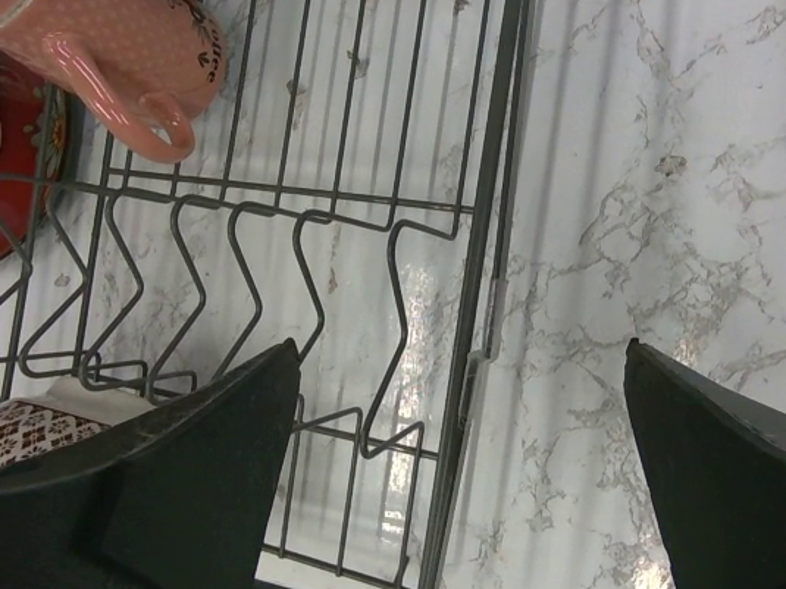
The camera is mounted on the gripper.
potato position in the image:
no potato visible
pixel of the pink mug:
(118,41)
